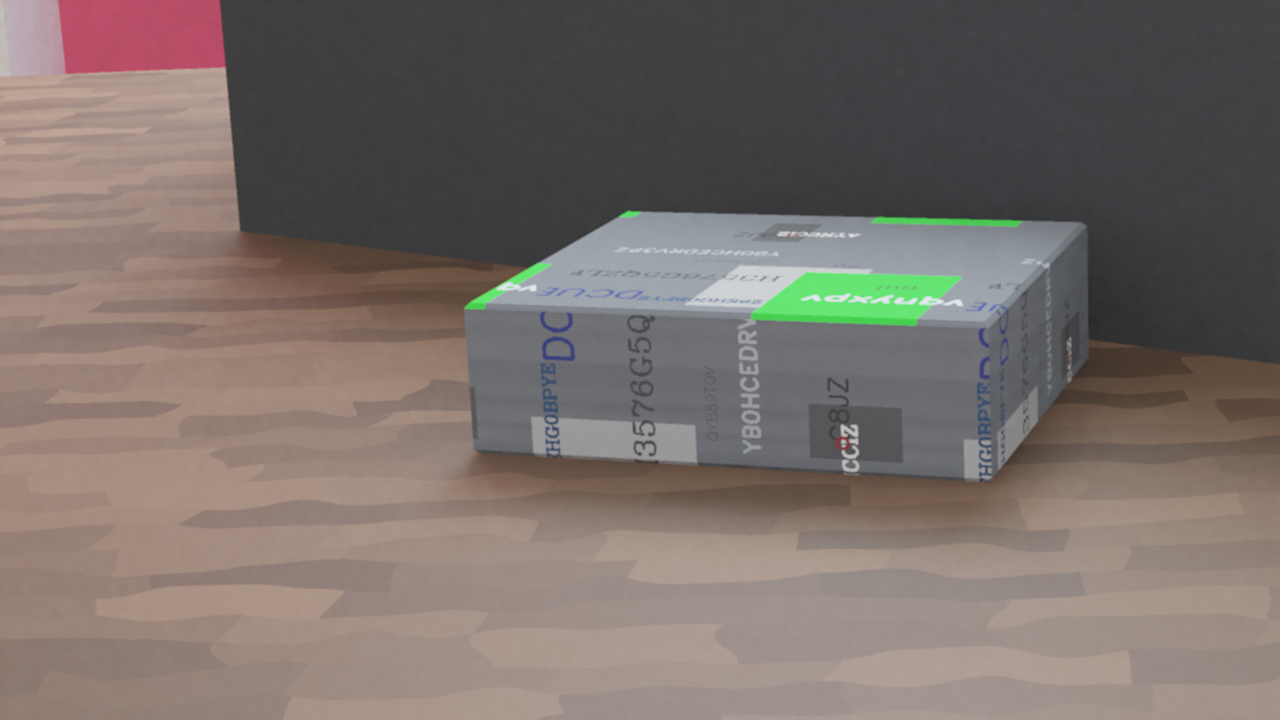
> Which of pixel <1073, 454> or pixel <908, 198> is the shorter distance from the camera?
pixel <1073, 454>
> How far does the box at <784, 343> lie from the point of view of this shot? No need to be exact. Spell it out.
forty-two centimetres
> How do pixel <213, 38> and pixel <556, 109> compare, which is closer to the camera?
pixel <556, 109>
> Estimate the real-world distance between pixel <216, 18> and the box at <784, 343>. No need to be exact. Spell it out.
three hundred sixty-eight centimetres
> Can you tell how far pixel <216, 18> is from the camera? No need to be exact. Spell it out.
four hundred one centimetres
